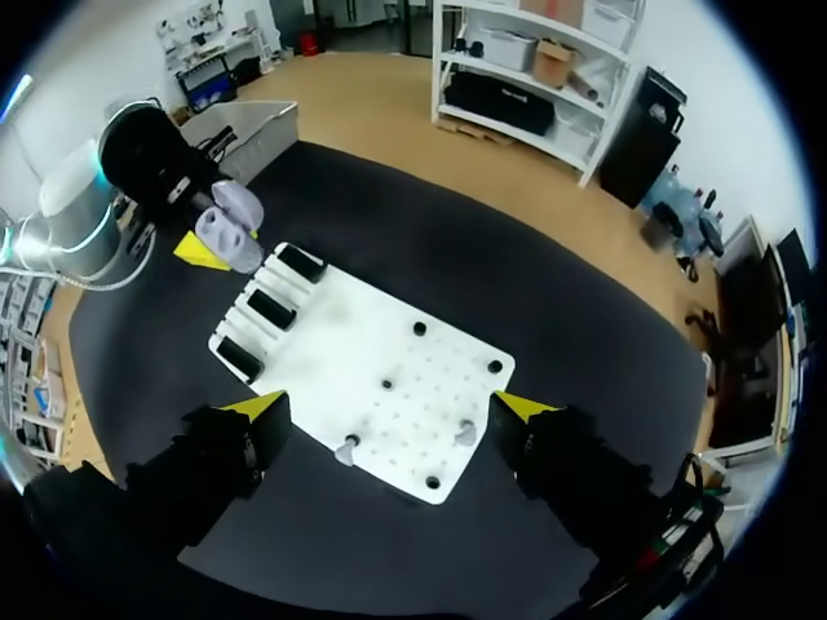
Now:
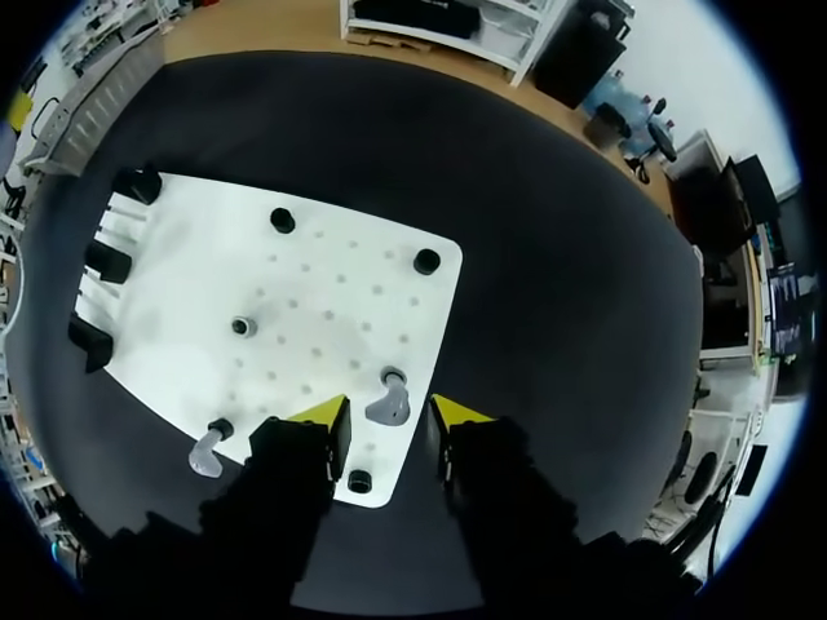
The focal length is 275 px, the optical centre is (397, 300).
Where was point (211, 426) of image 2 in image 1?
[349, 437]
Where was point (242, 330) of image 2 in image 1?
[387, 386]
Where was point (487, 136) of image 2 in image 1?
[544, 283]
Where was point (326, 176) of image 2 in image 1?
[444, 303]
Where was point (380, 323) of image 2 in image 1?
[464, 396]
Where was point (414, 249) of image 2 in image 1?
[489, 359]
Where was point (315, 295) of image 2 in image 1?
[432, 375]
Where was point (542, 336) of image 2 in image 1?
hidden
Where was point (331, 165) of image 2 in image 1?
[447, 296]
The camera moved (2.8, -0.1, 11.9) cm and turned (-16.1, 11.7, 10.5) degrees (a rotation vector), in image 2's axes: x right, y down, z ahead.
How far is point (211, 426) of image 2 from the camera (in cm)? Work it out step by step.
In image 1: (349, 437)
Lens distortion: too large to triangulate
Estimated depth ≈ 10.8 cm
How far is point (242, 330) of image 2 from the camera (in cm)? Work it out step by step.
In image 1: (387, 386)
Lens distortion: too large to triangulate
Estimated depth ≈ 12.2 cm
